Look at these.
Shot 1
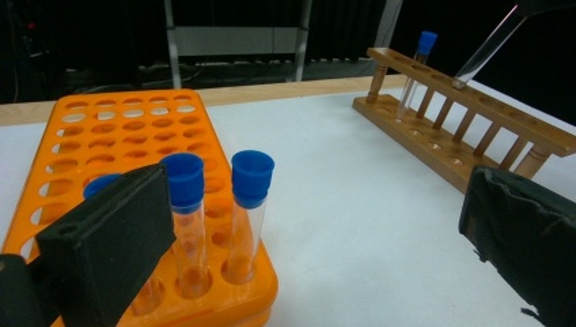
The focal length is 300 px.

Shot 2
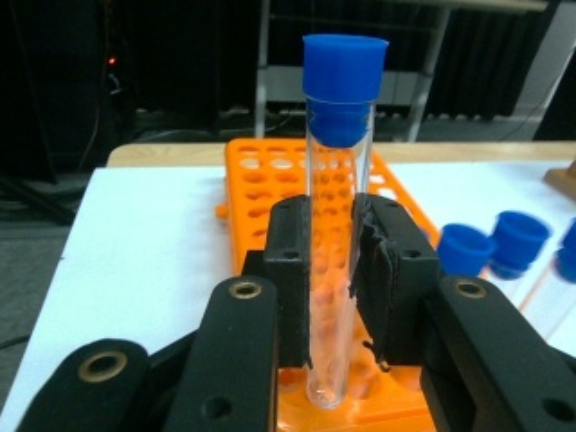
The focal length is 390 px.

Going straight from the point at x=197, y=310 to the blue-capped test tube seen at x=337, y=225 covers 7.0 inches.
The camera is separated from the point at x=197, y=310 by 9.2 inches.
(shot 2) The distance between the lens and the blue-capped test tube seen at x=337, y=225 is 3.1 inches.
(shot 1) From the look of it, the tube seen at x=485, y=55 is 10.9 inches from the camera.
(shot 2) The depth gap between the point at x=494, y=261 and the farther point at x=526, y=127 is 94.8 inches.
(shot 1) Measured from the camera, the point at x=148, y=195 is 2.9 inches away.
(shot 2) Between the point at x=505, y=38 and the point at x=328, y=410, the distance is 106.1 inches.
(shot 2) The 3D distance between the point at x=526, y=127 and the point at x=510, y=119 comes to 4.8 inches.
